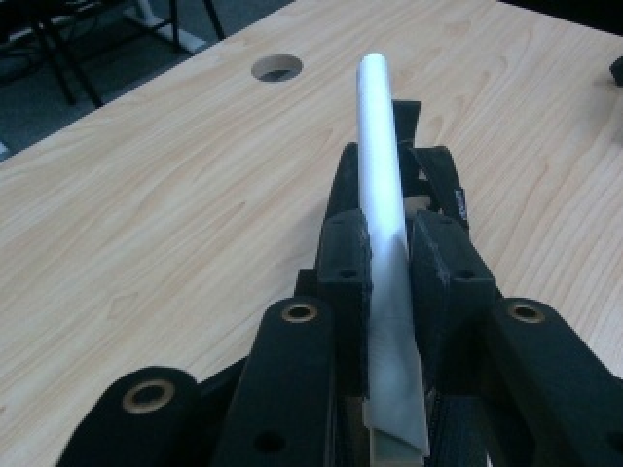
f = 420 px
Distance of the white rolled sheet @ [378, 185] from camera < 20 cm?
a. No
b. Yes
b
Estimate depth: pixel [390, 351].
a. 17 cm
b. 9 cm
b
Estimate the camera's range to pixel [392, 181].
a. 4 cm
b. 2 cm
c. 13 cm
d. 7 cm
c
